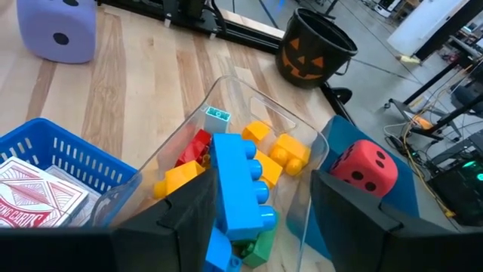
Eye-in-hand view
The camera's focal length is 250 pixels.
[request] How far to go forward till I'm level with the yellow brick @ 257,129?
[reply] Approx. 287 millimetres.
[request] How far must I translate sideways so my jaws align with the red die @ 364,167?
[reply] 186 millimetres right.
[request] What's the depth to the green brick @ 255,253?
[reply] Approx. 262 millimetres.
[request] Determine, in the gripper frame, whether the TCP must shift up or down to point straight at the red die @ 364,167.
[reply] Down.
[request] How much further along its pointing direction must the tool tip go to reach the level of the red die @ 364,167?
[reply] Approx. 252 millimetres.
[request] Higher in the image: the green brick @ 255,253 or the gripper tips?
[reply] The gripper tips.
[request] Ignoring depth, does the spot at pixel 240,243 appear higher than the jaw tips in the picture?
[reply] No.
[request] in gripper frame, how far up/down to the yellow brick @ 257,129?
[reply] 73 millimetres down.
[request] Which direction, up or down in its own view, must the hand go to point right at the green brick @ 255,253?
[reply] Down.
